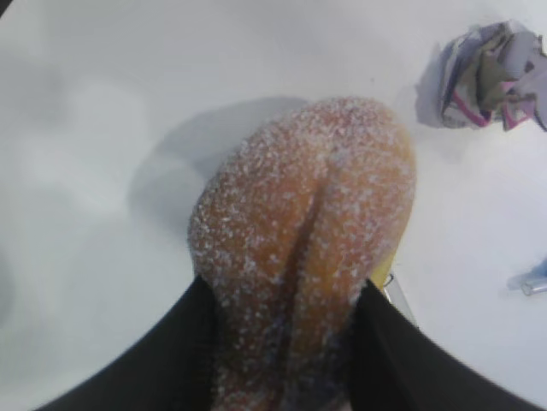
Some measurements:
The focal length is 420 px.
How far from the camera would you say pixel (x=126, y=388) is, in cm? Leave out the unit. 7
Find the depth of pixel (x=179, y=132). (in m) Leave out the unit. 0.16
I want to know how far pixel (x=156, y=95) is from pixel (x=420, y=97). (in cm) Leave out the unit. 10
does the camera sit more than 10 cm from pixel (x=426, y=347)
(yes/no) no
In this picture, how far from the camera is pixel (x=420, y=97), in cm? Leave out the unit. 16
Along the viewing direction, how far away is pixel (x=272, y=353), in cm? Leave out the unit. 10
